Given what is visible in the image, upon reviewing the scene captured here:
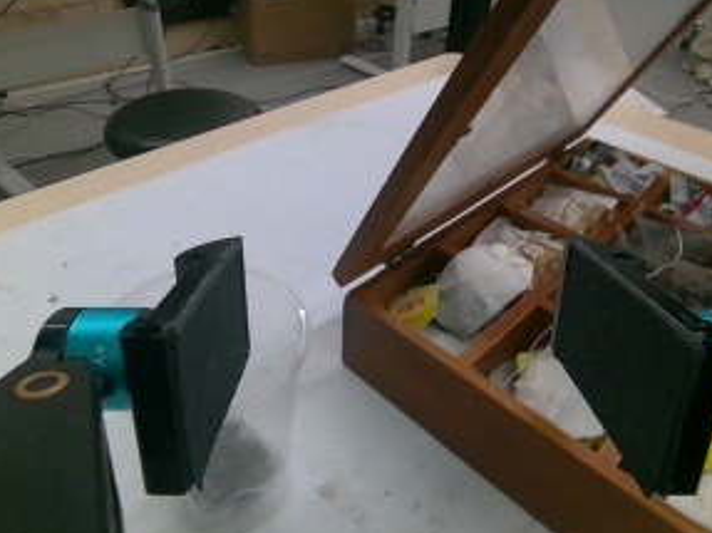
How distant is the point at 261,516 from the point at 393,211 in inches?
5.27

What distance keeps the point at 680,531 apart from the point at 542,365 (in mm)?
73

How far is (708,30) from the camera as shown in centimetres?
289.5

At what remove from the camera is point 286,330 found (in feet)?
0.644

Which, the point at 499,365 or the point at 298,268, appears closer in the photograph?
the point at 499,365

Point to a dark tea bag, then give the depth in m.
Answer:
[244,449], 0.175 m

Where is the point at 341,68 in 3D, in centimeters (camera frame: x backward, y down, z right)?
(-259.1, -95.8, -7.1)

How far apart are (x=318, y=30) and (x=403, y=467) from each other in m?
2.649

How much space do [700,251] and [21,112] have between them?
2.348 m

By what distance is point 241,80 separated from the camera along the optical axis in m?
2.395

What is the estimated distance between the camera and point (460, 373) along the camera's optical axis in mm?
222

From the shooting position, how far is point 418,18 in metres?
2.347

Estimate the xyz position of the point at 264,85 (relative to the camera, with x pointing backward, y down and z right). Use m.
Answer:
(-2.373, -0.802, -0.405)

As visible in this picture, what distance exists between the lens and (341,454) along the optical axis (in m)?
0.248

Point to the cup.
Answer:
[256, 392]

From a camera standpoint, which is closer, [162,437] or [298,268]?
[162,437]

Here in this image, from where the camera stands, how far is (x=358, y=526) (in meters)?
0.222

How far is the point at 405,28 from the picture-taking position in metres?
2.295

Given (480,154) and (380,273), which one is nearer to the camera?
(480,154)
